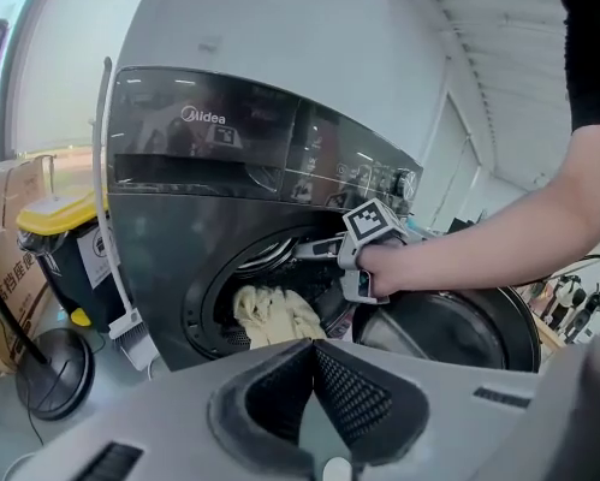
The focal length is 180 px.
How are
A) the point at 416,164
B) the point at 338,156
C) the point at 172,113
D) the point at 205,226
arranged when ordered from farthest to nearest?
the point at 416,164 > the point at 338,156 > the point at 205,226 > the point at 172,113

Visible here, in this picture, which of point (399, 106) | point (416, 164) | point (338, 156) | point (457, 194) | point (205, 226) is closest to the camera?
point (205, 226)

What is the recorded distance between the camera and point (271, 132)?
197 mm

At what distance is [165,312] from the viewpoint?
24.3 cm

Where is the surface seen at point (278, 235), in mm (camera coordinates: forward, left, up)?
(274, 33, 8)

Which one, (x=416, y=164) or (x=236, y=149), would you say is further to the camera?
(x=416, y=164)

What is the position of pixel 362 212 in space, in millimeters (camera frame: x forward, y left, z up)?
(280, -100, 46)

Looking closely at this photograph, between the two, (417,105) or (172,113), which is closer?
(172,113)

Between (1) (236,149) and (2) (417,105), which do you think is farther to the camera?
(2) (417,105)

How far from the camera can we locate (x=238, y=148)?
0.190 metres

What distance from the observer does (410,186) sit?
0.360 meters

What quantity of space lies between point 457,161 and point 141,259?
3.779m

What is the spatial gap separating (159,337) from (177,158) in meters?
0.301

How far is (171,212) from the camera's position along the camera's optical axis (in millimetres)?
186

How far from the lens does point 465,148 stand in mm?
2288

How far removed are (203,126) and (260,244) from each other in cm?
17.1

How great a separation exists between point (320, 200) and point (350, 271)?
0.123m

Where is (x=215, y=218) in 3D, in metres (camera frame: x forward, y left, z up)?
(0.216, 0.105, 0.028)

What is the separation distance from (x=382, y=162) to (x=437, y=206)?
3176 millimetres

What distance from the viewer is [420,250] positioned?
9.05 inches

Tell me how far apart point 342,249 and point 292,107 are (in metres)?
0.213

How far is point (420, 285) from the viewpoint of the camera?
23.1cm

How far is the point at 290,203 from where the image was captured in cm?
25.1
